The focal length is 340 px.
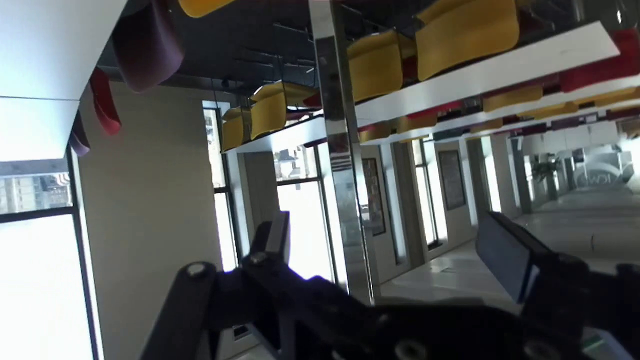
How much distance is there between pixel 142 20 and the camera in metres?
1.170

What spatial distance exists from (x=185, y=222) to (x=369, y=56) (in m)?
2.418

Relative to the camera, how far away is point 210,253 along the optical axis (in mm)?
3499

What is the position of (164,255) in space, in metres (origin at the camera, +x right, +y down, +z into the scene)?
(-1.412, 0.713, 3.221)

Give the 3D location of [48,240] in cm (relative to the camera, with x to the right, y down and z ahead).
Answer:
(-225.7, 51.4, 290.1)

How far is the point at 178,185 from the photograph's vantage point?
3403 mm

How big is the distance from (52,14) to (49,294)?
2.938m

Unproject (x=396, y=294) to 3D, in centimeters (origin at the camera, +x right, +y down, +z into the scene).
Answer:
(111.0, 157.2, 466.7)

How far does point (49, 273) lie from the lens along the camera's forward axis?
287.2 centimetres

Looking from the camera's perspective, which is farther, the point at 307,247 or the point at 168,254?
the point at 307,247

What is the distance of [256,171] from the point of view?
3.934 m

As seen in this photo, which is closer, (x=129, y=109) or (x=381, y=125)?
(x=129, y=109)

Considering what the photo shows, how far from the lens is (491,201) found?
7.395 metres

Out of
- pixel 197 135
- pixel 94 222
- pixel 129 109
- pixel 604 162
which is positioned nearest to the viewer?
pixel 94 222

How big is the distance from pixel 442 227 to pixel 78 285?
6.031m

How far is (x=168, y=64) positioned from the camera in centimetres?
113.6

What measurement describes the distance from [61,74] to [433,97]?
6.325 ft

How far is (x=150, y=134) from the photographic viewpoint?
3298 millimetres

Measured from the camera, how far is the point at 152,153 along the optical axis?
10.788 feet

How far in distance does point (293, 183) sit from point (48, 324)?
295.9 cm

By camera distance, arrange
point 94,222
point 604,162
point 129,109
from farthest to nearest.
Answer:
point 604,162 > point 129,109 > point 94,222

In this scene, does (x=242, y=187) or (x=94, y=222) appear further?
(x=242, y=187)

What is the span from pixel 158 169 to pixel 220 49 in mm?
1329
